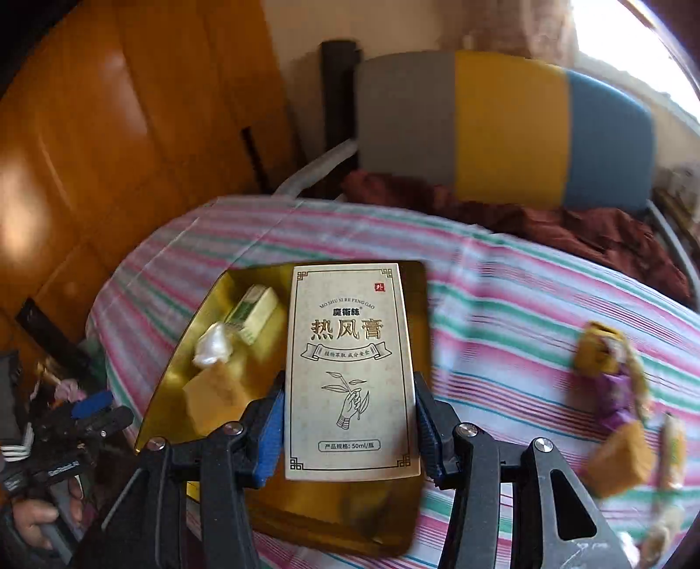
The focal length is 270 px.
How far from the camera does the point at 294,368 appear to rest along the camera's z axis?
0.333 ft

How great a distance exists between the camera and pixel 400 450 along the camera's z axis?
0.087m

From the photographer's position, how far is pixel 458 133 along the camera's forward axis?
0.675 metres

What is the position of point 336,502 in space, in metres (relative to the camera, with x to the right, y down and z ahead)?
(-0.010, 0.168, 0.186)

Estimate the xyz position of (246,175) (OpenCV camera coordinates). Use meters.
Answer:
(-0.458, -0.589, 1.049)

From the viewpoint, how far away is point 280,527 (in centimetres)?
17.2

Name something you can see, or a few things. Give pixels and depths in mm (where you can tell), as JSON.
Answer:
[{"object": "cracker packet", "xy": [671, 443]}, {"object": "tray", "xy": [175, 385], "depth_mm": 253}, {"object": "purple snack pack", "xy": [612, 385]}]

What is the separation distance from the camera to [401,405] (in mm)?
95

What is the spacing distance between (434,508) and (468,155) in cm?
90.5

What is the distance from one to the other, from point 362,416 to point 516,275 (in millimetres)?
318

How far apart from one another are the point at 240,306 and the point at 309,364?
24.9 centimetres

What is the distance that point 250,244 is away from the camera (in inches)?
18.72

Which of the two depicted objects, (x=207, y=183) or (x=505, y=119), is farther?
(x=207, y=183)

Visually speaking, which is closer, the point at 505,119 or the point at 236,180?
the point at 505,119

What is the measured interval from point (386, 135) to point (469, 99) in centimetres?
33.0

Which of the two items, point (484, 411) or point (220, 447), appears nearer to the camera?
point (220, 447)

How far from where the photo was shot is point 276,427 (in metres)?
0.087

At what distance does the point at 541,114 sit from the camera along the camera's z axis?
48.9cm
